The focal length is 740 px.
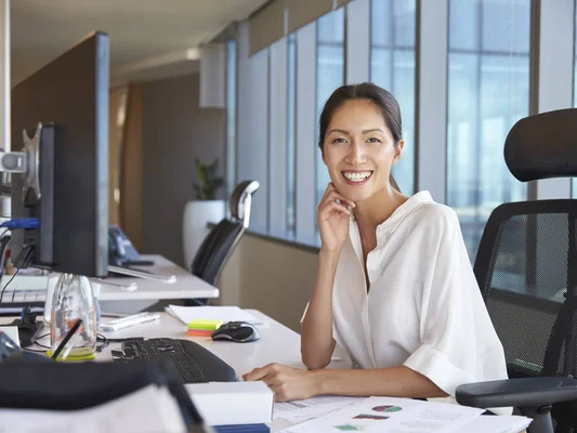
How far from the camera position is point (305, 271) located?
5.42m

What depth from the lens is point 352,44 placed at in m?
4.95

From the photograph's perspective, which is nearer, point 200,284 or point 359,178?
point 359,178

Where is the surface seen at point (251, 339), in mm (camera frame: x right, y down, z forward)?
(-100, 335, 2027)

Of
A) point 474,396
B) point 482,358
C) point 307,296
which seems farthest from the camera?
point 307,296

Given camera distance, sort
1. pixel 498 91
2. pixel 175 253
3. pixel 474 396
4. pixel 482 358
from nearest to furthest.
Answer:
pixel 474 396, pixel 482 358, pixel 498 91, pixel 175 253

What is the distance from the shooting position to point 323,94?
5.66 metres

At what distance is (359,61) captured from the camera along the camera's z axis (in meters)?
4.94

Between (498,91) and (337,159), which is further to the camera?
(498,91)

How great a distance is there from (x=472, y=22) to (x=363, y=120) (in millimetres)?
2119

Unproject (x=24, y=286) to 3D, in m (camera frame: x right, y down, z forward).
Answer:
(-1.02, 0.27, 2.87)

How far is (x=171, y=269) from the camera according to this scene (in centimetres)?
406

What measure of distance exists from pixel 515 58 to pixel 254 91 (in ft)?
15.4

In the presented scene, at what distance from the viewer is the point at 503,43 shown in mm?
3268

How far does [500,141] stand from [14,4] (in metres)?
5.66

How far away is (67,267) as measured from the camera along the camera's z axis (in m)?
1.19

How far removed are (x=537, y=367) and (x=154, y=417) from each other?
51.1 inches

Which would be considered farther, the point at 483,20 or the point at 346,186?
the point at 483,20

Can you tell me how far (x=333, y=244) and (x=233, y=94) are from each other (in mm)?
6950

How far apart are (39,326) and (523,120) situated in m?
1.37

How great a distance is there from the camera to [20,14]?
303 inches

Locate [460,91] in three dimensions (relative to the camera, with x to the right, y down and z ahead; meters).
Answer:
(0.86, -0.63, 3.72)

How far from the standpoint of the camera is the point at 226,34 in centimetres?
834
